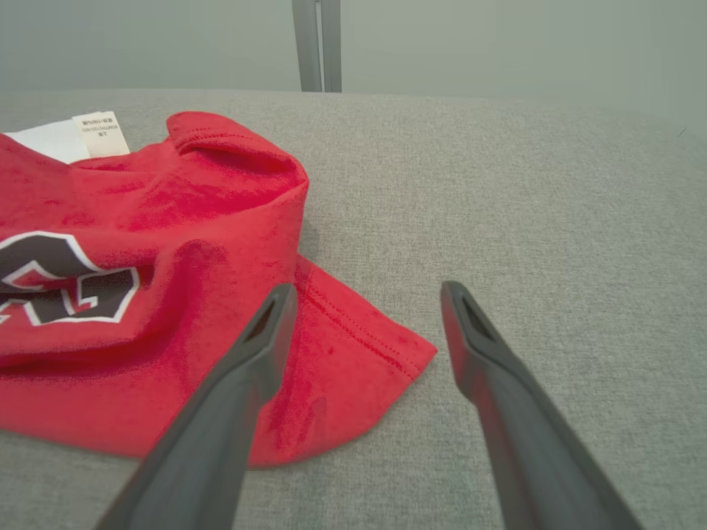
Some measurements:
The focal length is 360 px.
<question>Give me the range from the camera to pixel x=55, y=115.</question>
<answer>32.9cm</answer>
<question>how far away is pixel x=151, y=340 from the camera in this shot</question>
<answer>15.2cm</answer>
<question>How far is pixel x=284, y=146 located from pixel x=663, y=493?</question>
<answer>29.2cm</answer>
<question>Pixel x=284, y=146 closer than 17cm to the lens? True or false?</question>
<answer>false</answer>
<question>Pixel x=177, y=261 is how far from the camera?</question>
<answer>14.7cm</answer>
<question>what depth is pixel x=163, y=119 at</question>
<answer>31.5cm</answer>
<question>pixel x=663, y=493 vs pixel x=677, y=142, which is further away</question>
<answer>pixel x=677, y=142</answer>
